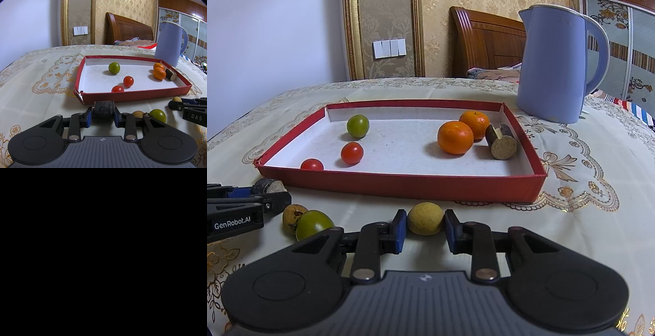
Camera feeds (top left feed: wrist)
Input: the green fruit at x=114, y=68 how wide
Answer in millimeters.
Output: About 34 mm
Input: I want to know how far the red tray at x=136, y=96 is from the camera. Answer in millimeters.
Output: About 179 mm
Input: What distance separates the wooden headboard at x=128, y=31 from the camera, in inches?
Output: About 52.3 in
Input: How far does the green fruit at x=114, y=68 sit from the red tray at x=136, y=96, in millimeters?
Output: About 120 mm
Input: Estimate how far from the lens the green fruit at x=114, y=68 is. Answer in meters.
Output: About 0.270 m
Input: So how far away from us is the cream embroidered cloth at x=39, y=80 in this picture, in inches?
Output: About 9.7 in
